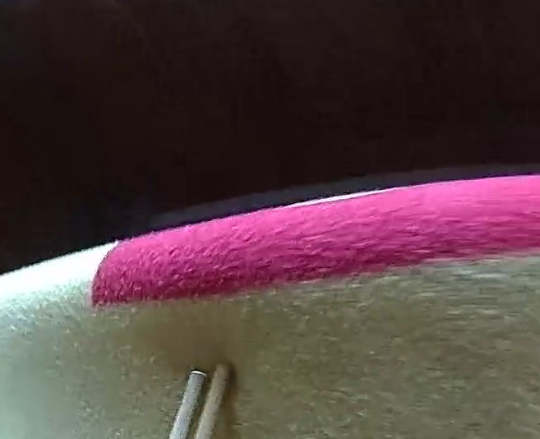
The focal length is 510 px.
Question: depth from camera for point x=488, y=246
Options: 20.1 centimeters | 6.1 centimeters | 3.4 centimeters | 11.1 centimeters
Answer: 11.1 centimeters

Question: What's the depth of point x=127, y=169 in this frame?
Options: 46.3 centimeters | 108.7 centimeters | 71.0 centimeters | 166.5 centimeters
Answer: 108.7 centimeters

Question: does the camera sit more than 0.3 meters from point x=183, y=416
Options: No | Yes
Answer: No

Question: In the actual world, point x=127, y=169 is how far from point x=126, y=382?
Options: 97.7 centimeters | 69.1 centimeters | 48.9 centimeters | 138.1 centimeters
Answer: 97.7 centimeters

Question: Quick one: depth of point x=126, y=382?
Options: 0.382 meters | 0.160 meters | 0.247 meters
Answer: 0.160 meters

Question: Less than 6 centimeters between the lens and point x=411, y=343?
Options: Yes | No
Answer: No

